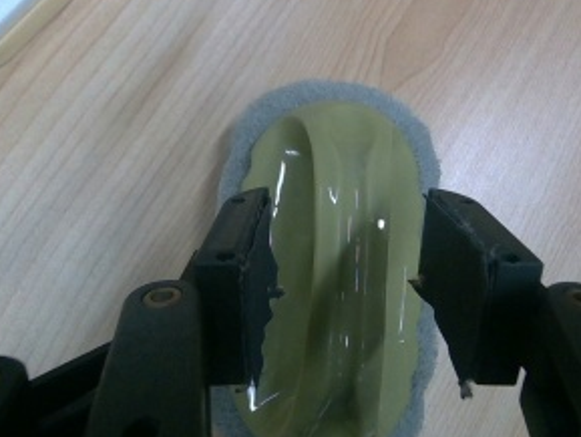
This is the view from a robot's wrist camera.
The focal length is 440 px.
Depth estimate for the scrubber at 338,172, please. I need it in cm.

12.9 cm

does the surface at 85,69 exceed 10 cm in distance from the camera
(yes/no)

yes

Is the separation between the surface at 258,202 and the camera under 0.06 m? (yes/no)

no

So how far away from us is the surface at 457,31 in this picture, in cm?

18.5 cm

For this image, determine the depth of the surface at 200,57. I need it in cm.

17.7 cm

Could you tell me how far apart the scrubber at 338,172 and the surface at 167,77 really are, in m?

0.089 m

